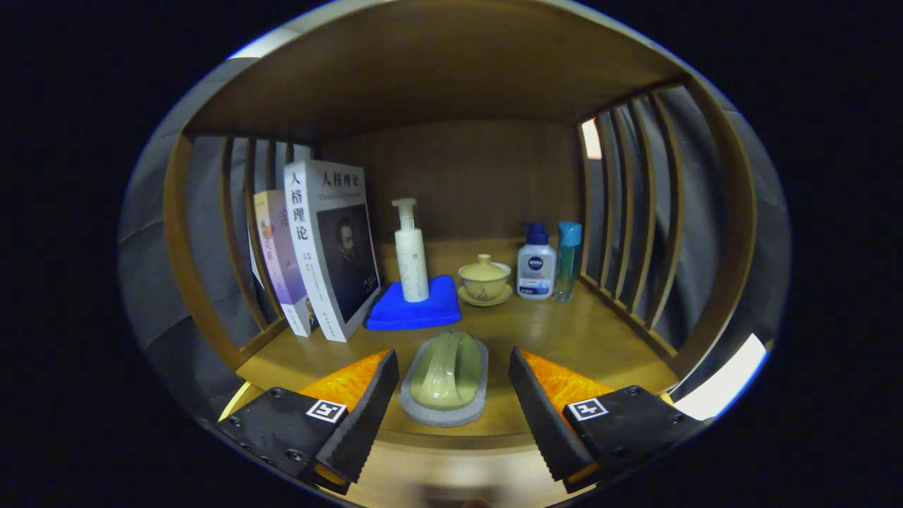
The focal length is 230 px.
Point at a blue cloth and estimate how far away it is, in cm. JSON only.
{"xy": [396, 315], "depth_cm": 30.4}
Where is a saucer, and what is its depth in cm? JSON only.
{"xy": [465, 297], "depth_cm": 35.7}
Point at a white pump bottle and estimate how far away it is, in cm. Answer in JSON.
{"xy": [409, 235], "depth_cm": 33.2}
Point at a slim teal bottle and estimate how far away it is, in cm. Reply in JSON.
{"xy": [568, 228], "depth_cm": 30.2}
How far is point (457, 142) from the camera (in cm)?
36.9
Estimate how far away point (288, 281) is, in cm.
24.8
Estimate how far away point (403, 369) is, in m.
0.224
